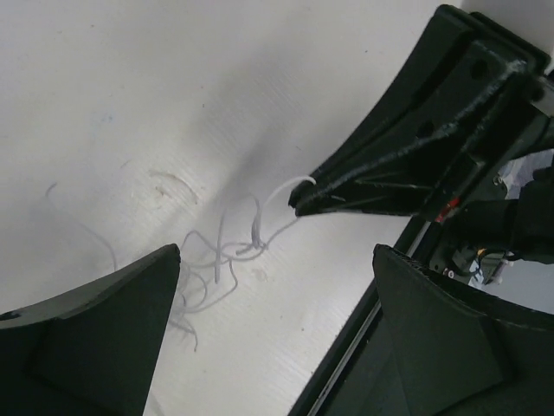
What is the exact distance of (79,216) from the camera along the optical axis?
25.1 centimetres

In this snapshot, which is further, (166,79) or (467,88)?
(166,79)

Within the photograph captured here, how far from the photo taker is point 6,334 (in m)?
0.056

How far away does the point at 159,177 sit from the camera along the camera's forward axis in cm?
27.9

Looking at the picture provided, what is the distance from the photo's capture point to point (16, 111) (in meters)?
0.235

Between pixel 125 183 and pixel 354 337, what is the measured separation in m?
0.283

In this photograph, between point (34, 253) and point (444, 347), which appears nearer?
point (444, 347)

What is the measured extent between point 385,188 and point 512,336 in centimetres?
14.2

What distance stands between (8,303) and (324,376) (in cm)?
28.6

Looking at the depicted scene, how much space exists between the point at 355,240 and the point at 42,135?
0.302 m

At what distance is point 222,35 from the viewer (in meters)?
0.308

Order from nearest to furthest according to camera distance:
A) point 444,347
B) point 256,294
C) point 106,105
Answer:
1. point 444,347
2. point 106,105
3. point 256,294

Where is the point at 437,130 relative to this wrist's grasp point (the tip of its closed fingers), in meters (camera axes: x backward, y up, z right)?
(-0.015, 0.057, 0.079)

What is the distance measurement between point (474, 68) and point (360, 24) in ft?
0.916

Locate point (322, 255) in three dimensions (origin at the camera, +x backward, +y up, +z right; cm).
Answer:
(-35.6, -4.4, 4.5)

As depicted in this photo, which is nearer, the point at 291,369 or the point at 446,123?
the point at 446,123

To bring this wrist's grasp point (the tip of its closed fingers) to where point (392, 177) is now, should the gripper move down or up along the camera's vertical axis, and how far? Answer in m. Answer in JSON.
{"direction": "up", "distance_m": 0.038}

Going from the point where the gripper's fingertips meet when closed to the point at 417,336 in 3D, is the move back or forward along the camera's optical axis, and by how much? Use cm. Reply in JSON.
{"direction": "back", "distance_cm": 4.8}

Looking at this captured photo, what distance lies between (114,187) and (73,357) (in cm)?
21.3

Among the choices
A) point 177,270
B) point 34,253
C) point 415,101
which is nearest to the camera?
point 177,270

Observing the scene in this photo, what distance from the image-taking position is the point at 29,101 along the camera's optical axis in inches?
9.38

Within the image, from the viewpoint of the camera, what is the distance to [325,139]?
14.22 inches

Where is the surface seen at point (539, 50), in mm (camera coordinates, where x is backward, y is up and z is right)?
(-152, 73, 117)

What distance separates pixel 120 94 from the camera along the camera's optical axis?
0.266 meters

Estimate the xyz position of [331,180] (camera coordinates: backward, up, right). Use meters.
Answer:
(-0.185, 0.018, 0.028)

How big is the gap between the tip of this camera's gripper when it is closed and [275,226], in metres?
0.181

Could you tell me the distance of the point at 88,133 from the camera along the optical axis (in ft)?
0.837
